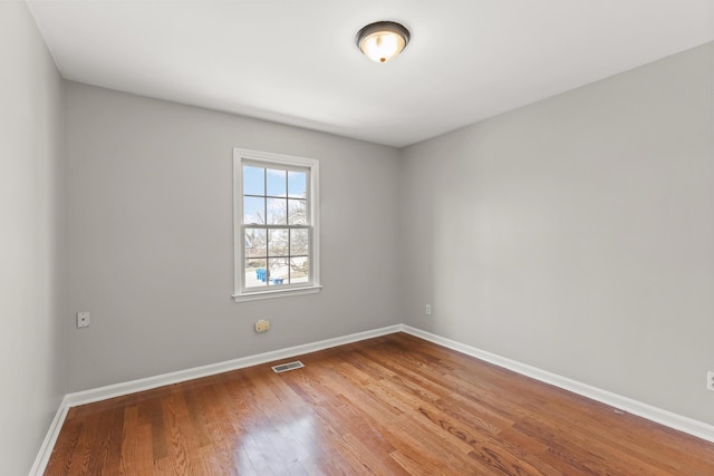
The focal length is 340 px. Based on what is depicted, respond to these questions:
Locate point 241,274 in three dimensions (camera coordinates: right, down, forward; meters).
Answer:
(-1.17, 0.37, 3.39)

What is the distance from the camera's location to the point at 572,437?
2.17 metres

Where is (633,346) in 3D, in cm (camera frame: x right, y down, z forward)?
(204, 80, 248)

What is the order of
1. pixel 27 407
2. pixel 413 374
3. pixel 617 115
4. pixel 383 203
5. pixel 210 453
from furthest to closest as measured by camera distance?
pixel 383 203, pixel 413 374, pixel 617 115, pixel 210 453, pixel 27 407

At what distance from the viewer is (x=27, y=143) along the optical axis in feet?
5.71

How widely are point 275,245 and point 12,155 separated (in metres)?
2.28

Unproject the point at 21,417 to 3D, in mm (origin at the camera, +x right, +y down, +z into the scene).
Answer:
(-1615, 865, 1617)

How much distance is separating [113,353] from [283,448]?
1717 millimetres

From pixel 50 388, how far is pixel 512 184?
13.0 ft

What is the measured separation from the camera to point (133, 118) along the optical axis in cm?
284

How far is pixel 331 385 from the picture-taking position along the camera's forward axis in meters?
2.94

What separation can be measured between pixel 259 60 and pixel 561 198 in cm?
267

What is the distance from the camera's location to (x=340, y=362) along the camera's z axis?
136 inches

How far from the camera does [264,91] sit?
9.36 feet

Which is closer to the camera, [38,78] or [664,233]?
[38,78]

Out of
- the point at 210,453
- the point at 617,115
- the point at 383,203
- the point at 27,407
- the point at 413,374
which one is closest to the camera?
the point at 27,407

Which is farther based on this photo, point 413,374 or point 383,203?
point 383,203

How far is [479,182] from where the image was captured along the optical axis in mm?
3594

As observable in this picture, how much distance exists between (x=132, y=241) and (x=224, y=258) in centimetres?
77

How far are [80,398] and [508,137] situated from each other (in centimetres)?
433

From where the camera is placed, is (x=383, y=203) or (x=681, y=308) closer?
(x=681, y=308)

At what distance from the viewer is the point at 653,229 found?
2389 millimetres

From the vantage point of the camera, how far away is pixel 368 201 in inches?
170
